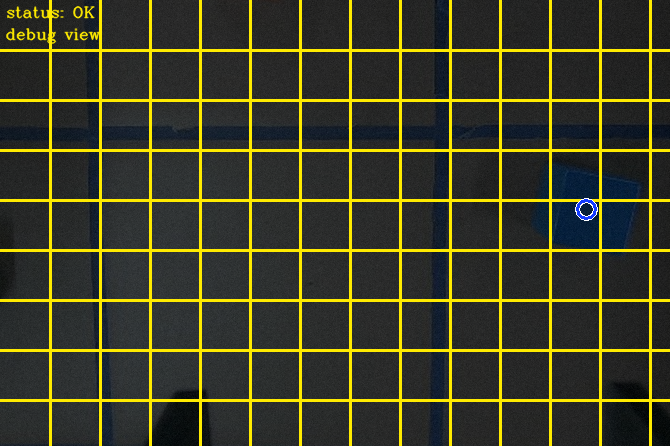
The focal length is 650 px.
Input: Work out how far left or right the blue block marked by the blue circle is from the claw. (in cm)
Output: 13.5 cm to the right
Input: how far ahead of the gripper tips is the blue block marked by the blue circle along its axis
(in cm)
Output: 25.7 cm
